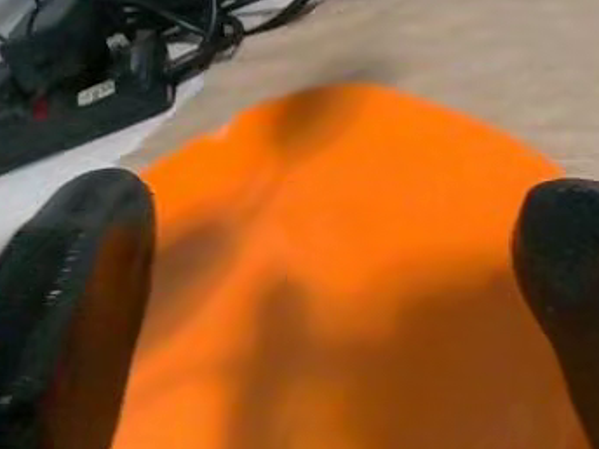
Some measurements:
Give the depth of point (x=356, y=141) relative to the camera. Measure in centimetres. About 25.6 centimetres
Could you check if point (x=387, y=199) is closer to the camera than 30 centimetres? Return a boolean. True
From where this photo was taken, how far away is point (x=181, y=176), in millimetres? About 290 millimetres
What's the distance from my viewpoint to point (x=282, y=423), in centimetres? About 17.5 centimetres
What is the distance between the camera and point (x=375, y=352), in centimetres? About 18.0 centimetres
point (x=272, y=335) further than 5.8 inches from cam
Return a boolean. True
